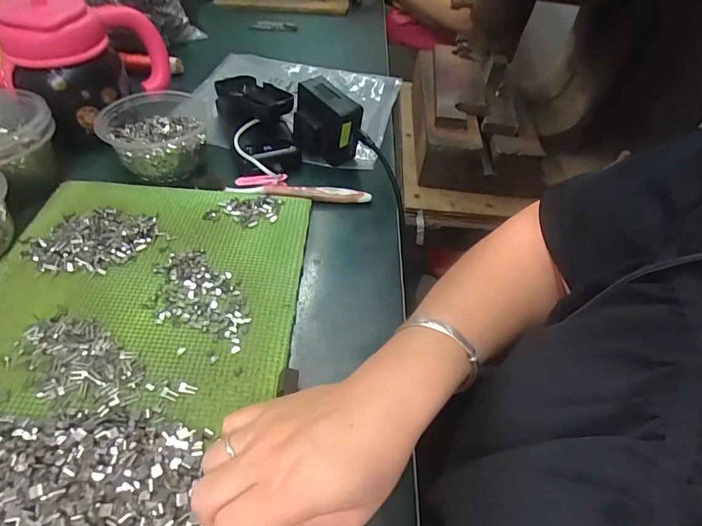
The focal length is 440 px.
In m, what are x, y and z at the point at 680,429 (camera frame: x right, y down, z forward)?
(0.126, 0.064, 0.171)

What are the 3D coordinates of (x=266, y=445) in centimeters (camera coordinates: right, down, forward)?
(-4.3, 9.2, 21.9)

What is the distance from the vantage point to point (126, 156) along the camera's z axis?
44.4cm

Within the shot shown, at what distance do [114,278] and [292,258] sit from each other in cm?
15.3

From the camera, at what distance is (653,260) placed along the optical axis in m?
0.226

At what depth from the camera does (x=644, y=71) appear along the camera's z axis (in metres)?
0.448

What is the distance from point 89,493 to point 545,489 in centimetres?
23.4

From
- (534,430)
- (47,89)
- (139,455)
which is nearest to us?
(534,430)

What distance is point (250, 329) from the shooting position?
341 millimetres

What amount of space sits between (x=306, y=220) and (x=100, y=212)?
0.201 m

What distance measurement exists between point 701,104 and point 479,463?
0.479 m

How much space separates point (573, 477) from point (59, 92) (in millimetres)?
559

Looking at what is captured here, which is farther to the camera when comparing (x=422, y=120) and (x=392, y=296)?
(x=422, y=120)

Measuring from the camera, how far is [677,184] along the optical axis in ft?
0.798

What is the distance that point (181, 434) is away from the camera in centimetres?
27.6

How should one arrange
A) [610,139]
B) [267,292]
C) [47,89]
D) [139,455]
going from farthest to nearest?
[610,139], [47,89], [267,292], [139,455]

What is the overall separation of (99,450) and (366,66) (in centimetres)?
106.6

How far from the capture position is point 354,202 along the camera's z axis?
1.540 ft

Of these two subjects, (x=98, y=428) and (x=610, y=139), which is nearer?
(x=98, y=428)

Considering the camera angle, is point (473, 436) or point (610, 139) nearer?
point (473, 436)

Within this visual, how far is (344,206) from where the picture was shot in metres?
0.469

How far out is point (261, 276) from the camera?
1.250ft

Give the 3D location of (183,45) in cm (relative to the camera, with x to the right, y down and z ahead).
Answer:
(-31.1, -40.3, 80.0)
